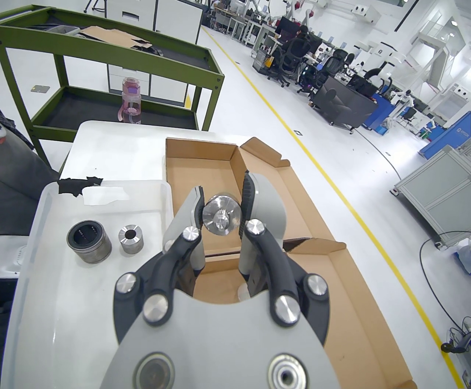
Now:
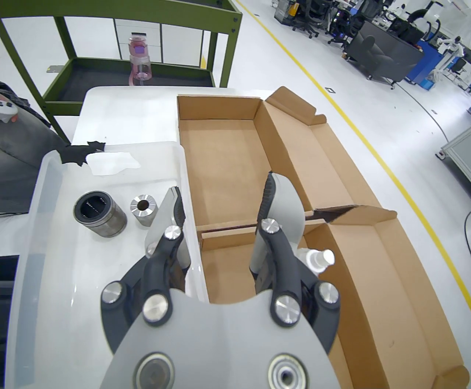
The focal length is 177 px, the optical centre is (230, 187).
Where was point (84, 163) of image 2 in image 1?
[80, 194]
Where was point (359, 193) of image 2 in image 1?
[316, 227]
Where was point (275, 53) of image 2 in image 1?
[252, 97]
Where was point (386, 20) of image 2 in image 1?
[347, 75]
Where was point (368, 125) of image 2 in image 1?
[331, 164]
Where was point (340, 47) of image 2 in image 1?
[307, 96]
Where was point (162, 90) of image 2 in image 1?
[151, 130]
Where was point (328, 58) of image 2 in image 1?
[296, 105]
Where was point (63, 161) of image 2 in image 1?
[60, 191]
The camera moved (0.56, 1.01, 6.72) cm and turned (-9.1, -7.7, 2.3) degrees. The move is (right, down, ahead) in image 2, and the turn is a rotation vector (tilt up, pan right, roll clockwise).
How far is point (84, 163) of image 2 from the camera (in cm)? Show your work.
In image 1: (80, 194)
Lens distortion: too large to triangulate
Estimated depth ≈ 27.4 cm
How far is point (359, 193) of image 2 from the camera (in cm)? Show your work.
In image 1: (316, 227)
Lens distortion: too large to triangulate
Estimated depth ≈ 44.4 cm
